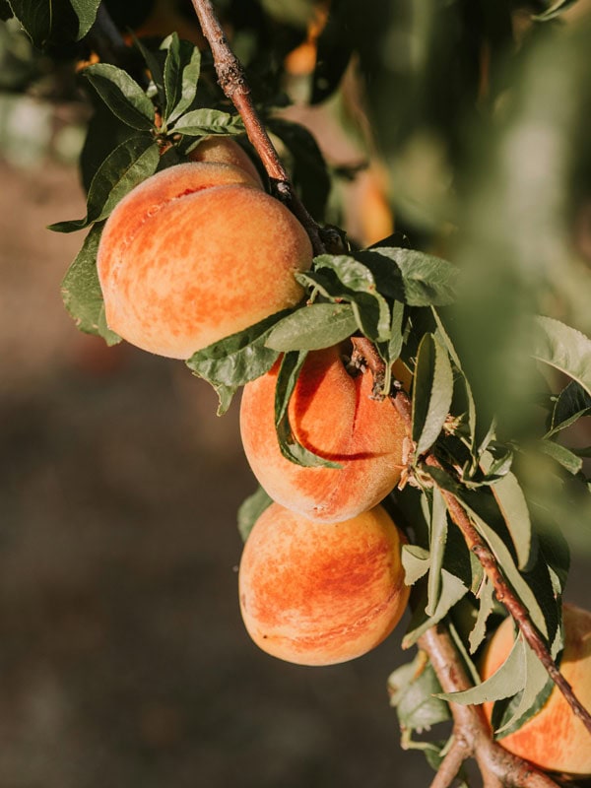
<question>How wide do my fingers need to spread to hold the ripe peach at pixel [197, 259] in centimetres? A rough figure will do. Tell me briefly.</question>
<answer>Maybe 7 centimetres.</answer>
<question>How long would the fruit cluster at pixel [212, 295] be if I held it up to a ruler in centimetres? A rough figure will do. Tell me briefly.</question>
<answer>20 centimetres or so.</answer>
<question>How far back from the lens is the narrow pointed leaf at pixel [436, 550] in centimetres? A rough figure will do. Tell me briefly.</question>
<answer>That's 47 centimetres.</answer>
